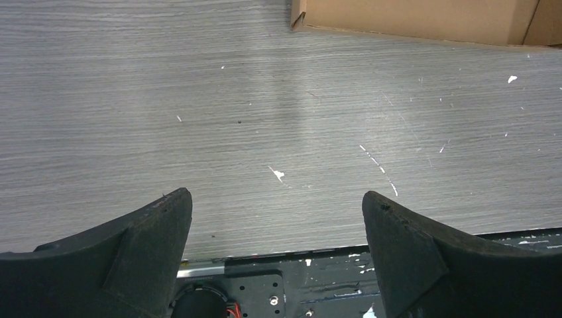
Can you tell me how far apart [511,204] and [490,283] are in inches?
15.32

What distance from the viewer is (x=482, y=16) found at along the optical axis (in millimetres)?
295

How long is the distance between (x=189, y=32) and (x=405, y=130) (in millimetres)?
251

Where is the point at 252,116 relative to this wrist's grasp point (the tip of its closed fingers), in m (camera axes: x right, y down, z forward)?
(-0.027, -0.065, 0.155)

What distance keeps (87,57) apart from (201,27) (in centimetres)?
11.5

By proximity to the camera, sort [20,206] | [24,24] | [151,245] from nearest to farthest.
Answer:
[151,245] → [24,24] → [20,206]

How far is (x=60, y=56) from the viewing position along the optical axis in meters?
0.28

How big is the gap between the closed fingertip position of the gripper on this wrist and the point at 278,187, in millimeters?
178

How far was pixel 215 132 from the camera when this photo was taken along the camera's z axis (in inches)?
12.03

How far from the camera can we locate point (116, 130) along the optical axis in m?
0.30

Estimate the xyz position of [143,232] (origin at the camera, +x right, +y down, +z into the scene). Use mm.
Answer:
(-46, 24, 95)

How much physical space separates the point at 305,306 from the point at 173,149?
25.6 cm

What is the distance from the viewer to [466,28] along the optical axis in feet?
0.97

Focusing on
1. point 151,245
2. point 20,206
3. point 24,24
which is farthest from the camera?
point 20,206

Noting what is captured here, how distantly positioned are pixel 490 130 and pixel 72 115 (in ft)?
1.50

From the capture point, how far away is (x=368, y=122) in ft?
1.04

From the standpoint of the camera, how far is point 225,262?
34.7cm

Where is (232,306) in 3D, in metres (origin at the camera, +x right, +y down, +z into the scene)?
(-0.060, 0.179, 0.350)

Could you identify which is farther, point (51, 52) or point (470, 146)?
point (470, 146)

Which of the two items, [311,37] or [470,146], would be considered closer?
[311,37]

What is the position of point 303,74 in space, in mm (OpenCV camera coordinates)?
(24, -90, 298)

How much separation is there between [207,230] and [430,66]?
307mm

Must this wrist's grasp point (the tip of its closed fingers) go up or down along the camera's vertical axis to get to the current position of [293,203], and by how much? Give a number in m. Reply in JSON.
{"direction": "down", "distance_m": 0.031}

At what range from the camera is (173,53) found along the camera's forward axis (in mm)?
283

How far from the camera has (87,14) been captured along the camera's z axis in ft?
0.88

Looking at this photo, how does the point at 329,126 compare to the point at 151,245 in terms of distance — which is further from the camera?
the point at 329,126

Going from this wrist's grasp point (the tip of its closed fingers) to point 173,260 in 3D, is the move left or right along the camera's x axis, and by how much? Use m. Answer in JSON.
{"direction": "left", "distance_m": 0.043}
